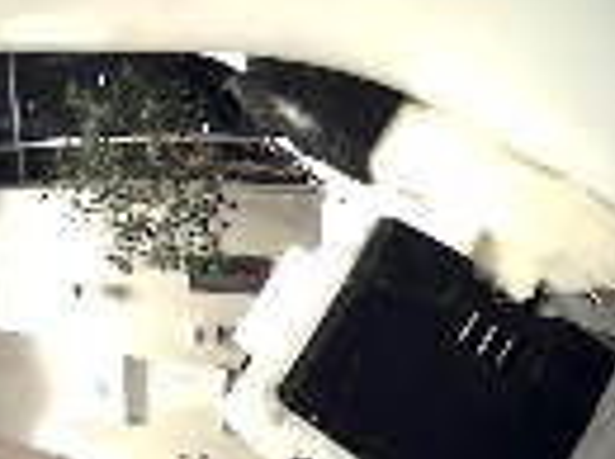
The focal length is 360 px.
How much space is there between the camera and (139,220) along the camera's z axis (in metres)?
2.003

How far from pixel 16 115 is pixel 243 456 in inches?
146.24

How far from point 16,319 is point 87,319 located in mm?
750

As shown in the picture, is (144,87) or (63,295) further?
(63,295)

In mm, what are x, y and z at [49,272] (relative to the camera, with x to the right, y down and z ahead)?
(-2193, 337, 2564)

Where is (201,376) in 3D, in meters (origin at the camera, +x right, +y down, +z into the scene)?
(-0.880, 1.278, 2.874)

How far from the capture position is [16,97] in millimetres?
2376

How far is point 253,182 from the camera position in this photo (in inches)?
113.15

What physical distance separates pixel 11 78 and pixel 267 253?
8.998 ft

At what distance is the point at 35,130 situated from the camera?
8.088 feet

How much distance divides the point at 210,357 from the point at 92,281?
4.024 feet

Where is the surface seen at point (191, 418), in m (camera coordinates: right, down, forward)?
(-0.972, 1.709, 2.853)

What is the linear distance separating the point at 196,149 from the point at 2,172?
2022mm

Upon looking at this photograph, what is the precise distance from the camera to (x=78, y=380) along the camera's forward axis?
2657 millimetres

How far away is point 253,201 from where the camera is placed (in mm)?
2865

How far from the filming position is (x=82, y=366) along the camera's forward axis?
266.6cm

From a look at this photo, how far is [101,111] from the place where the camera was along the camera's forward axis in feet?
6.009

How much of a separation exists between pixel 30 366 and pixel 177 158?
254.3 cm

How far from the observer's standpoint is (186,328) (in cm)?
284.2
